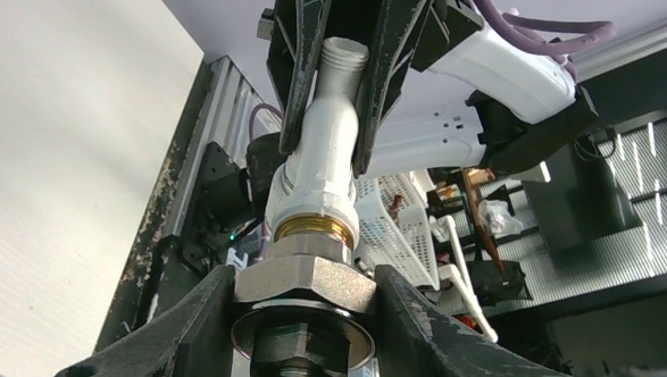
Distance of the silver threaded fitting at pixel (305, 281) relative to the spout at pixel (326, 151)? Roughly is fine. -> 6 cm.
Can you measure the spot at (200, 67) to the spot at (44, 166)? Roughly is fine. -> 36 cm.
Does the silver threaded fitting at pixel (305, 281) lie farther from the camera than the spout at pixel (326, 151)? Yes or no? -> No.
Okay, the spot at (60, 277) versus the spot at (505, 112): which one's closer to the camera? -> The spot at (60, 277).
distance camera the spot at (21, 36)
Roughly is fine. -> 44 cm.
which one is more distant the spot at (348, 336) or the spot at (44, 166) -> The spot at (44, 166).
